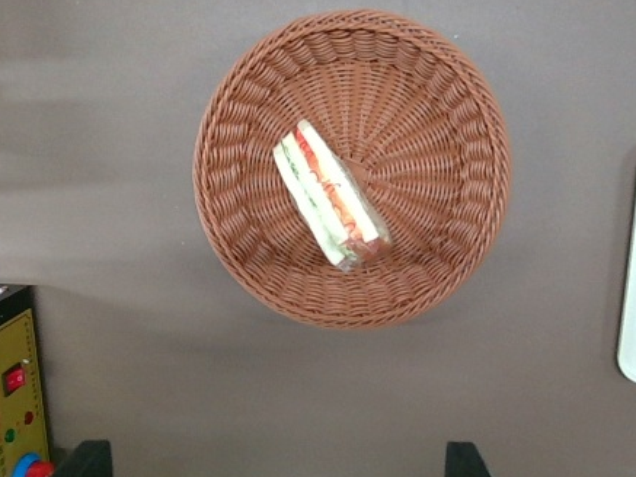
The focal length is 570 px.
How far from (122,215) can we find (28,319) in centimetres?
15.4

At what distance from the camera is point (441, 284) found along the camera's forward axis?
0.546 metres

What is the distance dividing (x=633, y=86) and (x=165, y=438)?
0.628 metres

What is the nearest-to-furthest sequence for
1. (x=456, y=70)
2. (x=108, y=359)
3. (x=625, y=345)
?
(x=456, y=70), (x=625, y=345), (x=108, y=359)

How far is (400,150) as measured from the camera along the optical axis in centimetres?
56.1

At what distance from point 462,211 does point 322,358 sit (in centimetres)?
22.1

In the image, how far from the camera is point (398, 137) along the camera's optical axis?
55.8 centimetres

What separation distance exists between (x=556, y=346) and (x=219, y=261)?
1.242 ft

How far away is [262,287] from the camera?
1.836 feet

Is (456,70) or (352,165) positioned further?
(352,165)

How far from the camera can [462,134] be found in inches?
21.58

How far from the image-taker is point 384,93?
55.3 centimetres

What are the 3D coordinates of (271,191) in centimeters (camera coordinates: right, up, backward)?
(-4.7, 4.8, -58.0)

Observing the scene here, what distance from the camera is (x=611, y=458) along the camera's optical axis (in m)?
0.628

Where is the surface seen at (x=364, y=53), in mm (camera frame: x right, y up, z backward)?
(44, 174, -539)

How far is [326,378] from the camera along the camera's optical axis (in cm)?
62.8

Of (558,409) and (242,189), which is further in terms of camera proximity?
(558,409)

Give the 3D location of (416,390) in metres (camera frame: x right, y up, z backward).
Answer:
(0.111, -0.171, -0.624)

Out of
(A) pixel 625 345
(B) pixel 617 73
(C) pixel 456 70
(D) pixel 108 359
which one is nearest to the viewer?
(C) pixel 456 70

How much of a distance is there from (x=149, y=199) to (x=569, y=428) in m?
0.529

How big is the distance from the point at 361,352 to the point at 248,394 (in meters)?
0.139

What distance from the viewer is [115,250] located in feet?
2.006
